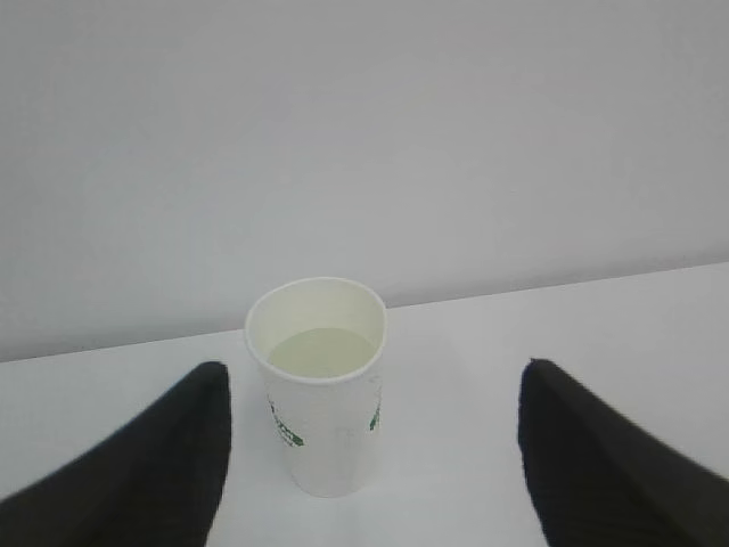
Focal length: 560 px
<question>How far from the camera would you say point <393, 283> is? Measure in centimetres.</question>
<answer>About 52.9cm from the camera.</answer>
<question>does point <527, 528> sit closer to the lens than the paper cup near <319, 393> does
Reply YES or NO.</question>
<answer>NO</answer>
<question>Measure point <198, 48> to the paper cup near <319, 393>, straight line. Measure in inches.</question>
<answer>Roughly 9.6in.</answer>
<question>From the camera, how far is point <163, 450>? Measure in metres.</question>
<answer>Roughly 0.086m from the viewpoint.</answer>
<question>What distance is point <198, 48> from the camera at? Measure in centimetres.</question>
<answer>37.4cm.</answer>
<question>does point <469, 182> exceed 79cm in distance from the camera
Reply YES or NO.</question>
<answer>NO</answer>
